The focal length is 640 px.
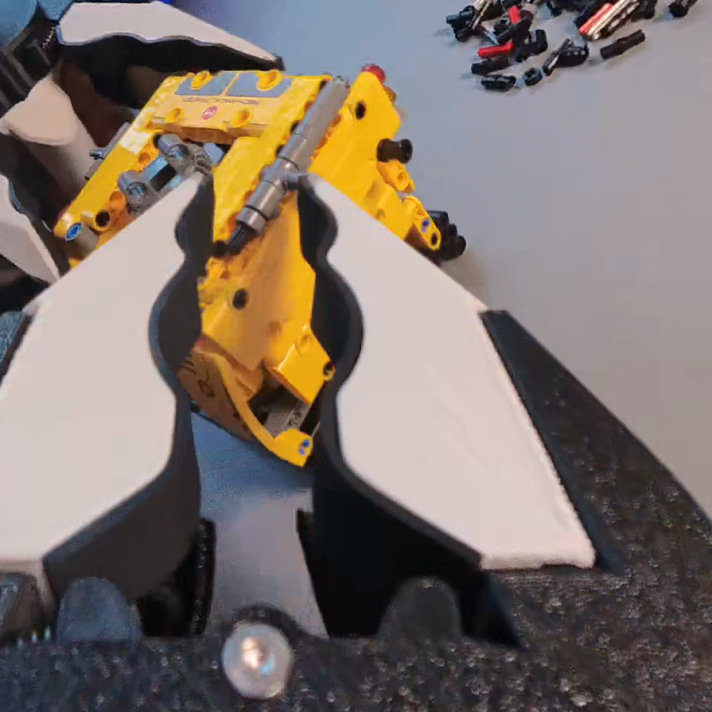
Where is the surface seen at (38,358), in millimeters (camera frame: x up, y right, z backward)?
(0, -43, -82)

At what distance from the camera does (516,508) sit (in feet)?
0.24

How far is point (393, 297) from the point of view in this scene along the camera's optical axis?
9.9cm

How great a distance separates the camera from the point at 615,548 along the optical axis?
0.239ft

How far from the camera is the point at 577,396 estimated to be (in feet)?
0.29

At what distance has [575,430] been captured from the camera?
8.4cm

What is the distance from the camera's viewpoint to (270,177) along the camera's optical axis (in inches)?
6.07

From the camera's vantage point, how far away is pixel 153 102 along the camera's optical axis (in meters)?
0.20

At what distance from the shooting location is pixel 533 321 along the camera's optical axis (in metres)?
0.23

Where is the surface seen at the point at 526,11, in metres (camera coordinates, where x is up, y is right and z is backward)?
(0.163, 0.077, -0.288)

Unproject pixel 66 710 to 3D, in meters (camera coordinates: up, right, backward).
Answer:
(-0.026, -0.023, -0.051)

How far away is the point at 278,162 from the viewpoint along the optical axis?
154 millimetres

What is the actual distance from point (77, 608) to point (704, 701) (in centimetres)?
5.4
